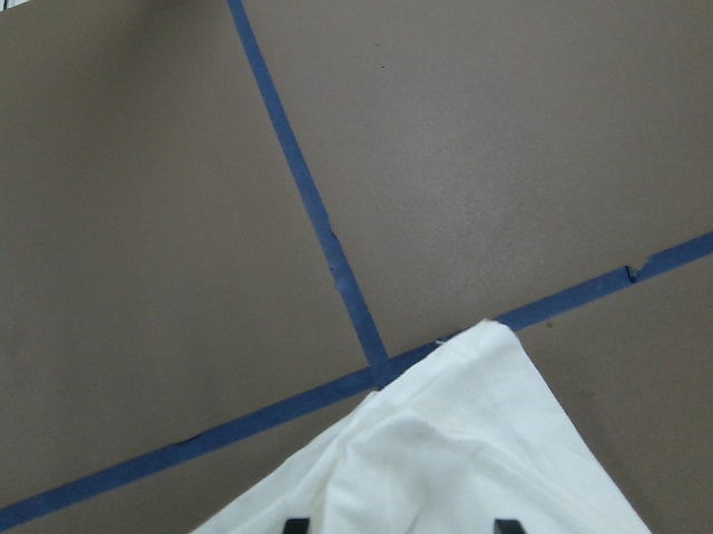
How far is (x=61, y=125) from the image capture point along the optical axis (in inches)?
13.72

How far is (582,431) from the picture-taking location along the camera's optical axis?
0.211 metres

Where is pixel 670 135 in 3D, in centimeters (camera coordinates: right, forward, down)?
(16.6, 27.2, -6.9)

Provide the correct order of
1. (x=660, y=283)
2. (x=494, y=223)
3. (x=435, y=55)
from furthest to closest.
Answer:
1. (x=435, y=55)
2. (x=494, y=223)
3. (x=660, y=283)

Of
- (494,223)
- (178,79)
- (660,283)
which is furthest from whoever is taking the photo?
(178,79)

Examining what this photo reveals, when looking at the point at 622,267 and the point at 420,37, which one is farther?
the point at 420,37

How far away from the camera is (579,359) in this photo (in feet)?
0.736

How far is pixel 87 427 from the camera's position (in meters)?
0.243

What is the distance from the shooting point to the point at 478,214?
26.8 cm

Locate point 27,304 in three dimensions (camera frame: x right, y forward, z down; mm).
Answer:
(-181, 282, 21)

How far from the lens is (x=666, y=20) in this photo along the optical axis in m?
0.312

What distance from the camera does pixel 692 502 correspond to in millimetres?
194

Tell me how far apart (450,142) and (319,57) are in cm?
11.7

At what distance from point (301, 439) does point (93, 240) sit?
0.172 m

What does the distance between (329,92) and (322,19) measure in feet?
0.238

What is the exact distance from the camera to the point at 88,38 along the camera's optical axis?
39.1 centimetres

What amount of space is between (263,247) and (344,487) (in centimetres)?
13.2

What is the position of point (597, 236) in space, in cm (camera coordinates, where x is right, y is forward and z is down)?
(11.7, 25.1, -1.4)

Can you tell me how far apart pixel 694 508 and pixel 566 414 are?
0.178ft

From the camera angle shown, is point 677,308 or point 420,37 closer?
point 677,308

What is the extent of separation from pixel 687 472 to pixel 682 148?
0.532 ft

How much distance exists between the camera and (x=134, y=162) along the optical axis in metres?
0.322

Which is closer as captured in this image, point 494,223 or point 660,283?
point 660,283
